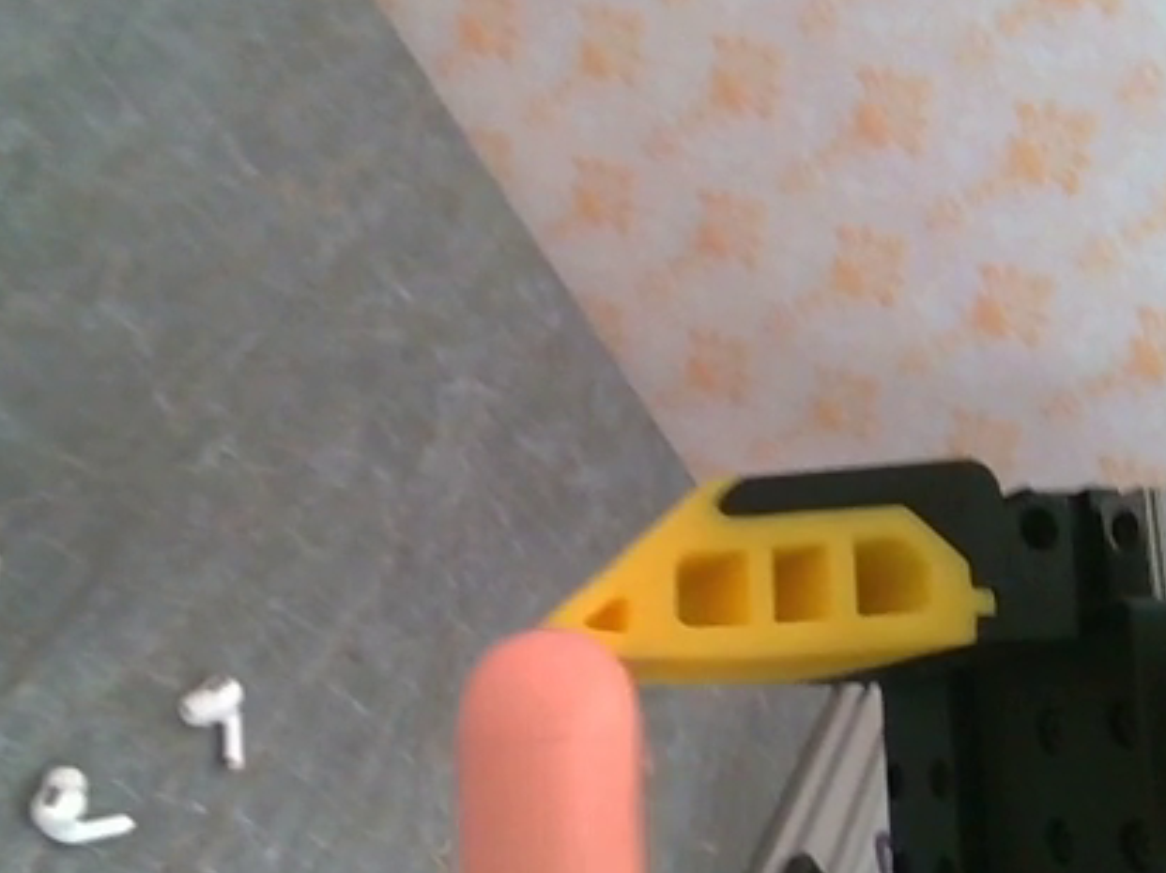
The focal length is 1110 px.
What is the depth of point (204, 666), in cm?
41.6
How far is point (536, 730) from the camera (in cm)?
12.1
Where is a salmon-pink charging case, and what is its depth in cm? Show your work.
Pixel: (550, 711)
Edge pixels: (461, 822), (644, 819)
Size in the image = √((644 − 461)² + (822 − 819)²) = 183 px
Actual size ≈ 2.0 cm
Depth = focal length × actual size / size in the image = 1110 × 2.0 / 183 = 12.1 cm
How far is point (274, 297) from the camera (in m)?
0.530
